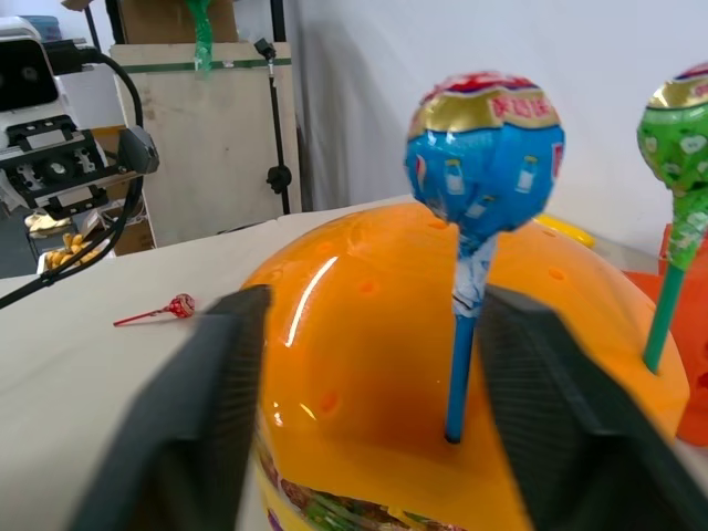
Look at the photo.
### From this vantage point, how far off is the surface at x=90, y=59? Give it in cm. Roughly is fine.
Depth: 26 centimeters.

### From this vantage point, how far off is the surface at x=27, y=177? Give it in cm. Roughly is fine.
Depth: 23 centimeters.

### From this vantage point, how far off is the surface at x=155, y=128? Give it in cm. Roughly is fine.
Depth: 92 centimeters.

### From this vantage point, how far off is the surface at x=49, y=349? Give it in cm. Roughly is fine.
Depth: 42 centimeters.

### From this vantage point, how far off is the surface at x=175, y=365? Give it in cm. Roughly is fine.
Depth: 7 centimeters.

